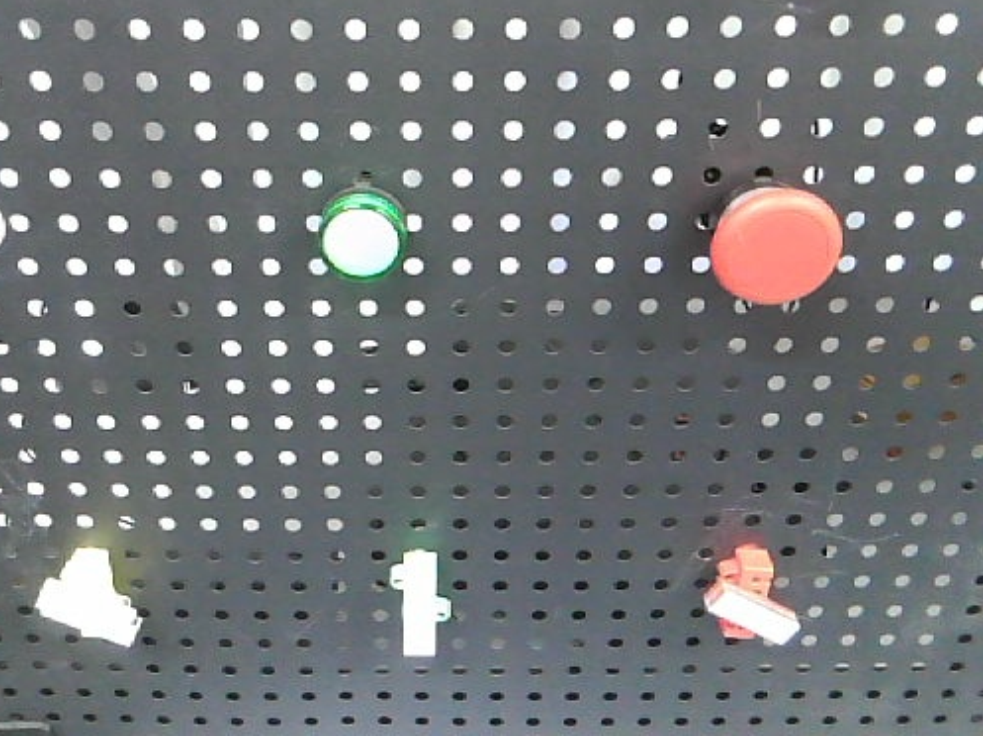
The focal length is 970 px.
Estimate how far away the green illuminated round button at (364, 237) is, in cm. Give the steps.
Actual size ≈ 2.6 cm
Opposite edges: (321, 237), (406, 237)
Apparent size = 406 - 321 = 85 px
Distance from the camera = focal length × actual size / apparent size = 970 × 2.6 / 85 = 29.7 cm
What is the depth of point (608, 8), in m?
0.28
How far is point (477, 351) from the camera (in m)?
0.34
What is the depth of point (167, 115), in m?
0.30
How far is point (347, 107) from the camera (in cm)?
29.7
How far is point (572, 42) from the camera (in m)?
0.29
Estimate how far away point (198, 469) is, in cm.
35.9
